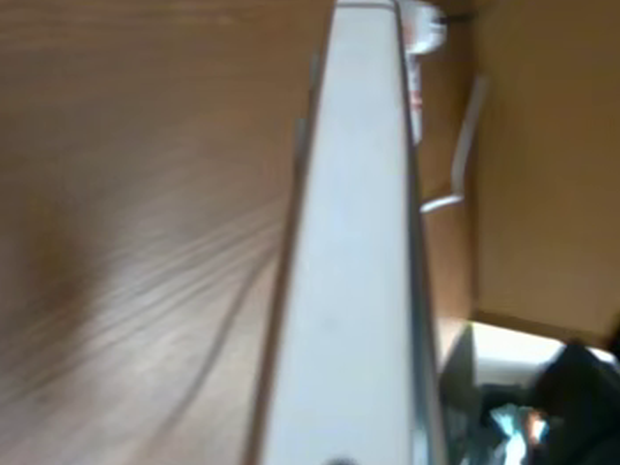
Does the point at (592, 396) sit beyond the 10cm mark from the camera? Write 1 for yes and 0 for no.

1

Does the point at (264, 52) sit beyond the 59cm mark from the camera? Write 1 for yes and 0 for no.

0

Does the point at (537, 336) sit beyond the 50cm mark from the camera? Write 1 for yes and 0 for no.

1

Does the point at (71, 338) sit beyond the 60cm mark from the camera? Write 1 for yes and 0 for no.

0

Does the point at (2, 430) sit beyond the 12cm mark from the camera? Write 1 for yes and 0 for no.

1

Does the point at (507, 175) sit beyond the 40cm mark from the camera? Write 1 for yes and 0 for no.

1

